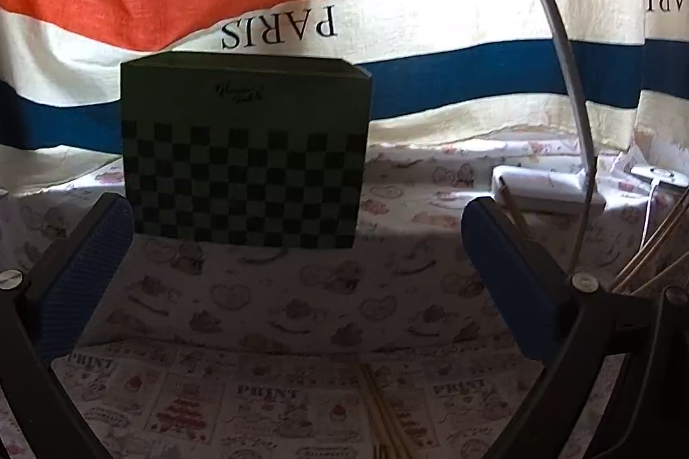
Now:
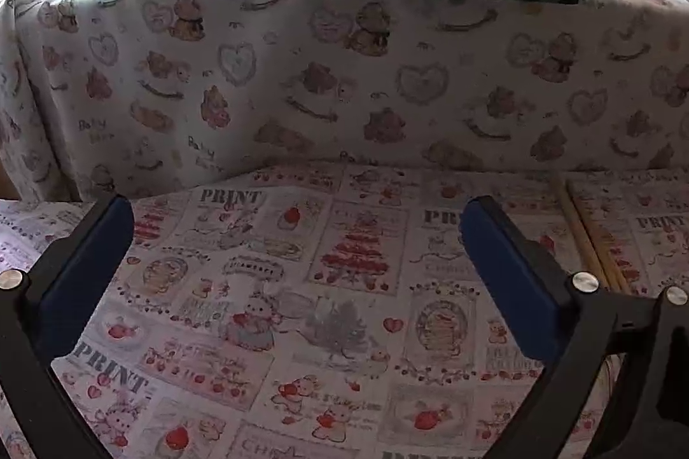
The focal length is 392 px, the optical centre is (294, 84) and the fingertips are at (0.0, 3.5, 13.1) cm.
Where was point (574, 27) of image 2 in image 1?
[357, 256]
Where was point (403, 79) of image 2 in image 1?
[215, 293]
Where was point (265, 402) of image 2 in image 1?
out of view
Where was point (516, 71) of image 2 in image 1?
[309, 288]
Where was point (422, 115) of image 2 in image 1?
[233, 317]
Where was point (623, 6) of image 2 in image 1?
[405, 237]
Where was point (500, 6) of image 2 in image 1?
[287, 250]
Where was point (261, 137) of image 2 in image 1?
[112, 320]
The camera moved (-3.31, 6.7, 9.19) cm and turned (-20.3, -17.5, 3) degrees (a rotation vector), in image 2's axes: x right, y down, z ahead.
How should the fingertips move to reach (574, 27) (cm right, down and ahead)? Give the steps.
Same point in image 1: (357, 256)
Lens distortion: too large to triangulate
Depth ≈ 20.6 cm
Right of the camera ≈ 18.3 cm
Down from the camera ≈ -3.7 cm
From the fingertips = (right, down, depth) - fingertips = (18.3, -3.7, 20.6) - (0.0, 3.5, 13.1) = (18.3, -7.2, 7.5) cm
Between the fingers? no
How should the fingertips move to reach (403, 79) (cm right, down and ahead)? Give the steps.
Same point in image 1: (215, 293)
Lens distortion: too large to triangulate
Depth ≈ 25.4 cm
Right of the camera = (x - centre x) * depth / focal length = (403 - 294) * 25.4 / 392 = 7.1 cm
Down from the camera = (y - centre y) * depth / focal length = (79 - 84) * 25.4 / 392 = -0.3 cm
From the fingertips = (right, down, depth) - fingertips = (7.1, -0.3, 25.4) - (0.0, 3.5, 13.1) = (7.1, -3.8, 12.3) cm
Between the fingers? no
